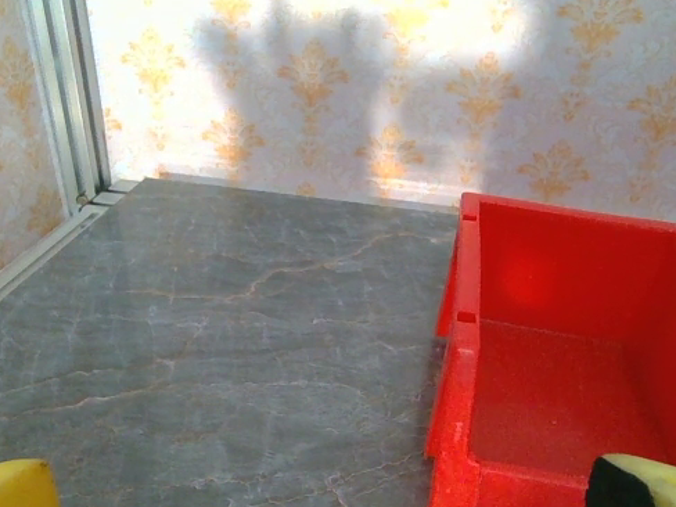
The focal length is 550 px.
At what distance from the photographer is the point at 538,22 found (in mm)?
429

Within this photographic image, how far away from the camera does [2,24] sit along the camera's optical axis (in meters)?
0.408

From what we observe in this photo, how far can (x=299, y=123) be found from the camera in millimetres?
491

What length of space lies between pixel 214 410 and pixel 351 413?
67 millimetres

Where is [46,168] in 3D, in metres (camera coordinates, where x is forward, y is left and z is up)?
(0.481, 0.263, 0.077)

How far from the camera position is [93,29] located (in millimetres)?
474

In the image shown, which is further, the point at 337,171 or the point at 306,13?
the point at 337,171

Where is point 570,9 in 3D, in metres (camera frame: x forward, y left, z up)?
(0.422, -0.172, 0.181)

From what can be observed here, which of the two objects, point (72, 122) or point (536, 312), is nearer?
point (536, 312)

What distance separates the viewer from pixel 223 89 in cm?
48.5

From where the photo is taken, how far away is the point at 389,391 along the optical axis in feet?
0.922

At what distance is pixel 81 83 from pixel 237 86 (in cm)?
13.7

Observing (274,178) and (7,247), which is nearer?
(7,247)

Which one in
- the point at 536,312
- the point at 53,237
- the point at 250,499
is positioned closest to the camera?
the point at 250,499

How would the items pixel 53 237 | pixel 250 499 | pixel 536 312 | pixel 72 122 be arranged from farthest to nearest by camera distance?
pixel 72 122 → pixel 53 237 → pixel 536 312 → pixel 250 499

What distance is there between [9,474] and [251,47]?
0.438 metres

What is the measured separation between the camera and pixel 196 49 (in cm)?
47.2

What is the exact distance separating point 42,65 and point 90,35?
53 millimetres

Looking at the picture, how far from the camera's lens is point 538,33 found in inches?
17.04

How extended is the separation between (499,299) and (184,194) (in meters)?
0.285

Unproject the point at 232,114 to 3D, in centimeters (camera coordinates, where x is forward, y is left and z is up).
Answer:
(49.5, 9.6, 12.5)

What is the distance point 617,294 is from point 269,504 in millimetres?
222

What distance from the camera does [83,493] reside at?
0.696 ft
